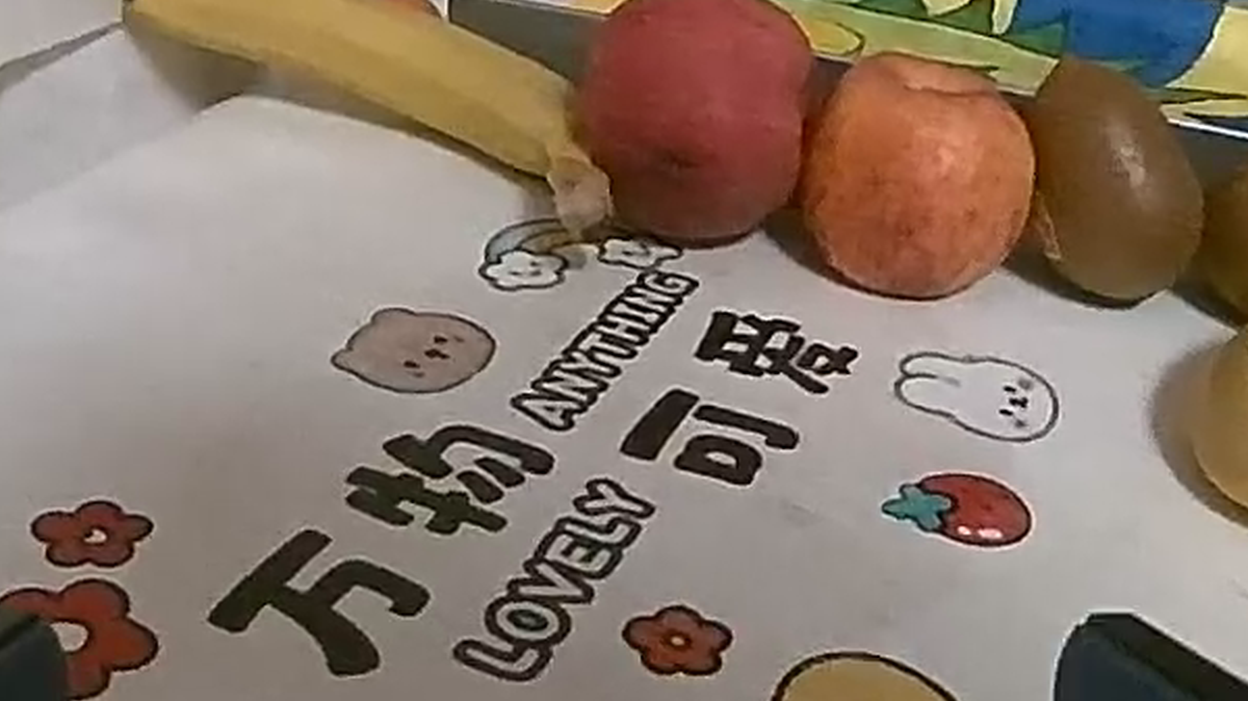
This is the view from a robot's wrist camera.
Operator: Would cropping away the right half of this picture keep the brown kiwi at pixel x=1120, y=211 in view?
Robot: no
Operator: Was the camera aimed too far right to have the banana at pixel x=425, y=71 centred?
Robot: yes
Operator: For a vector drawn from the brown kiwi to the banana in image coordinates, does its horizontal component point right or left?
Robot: left
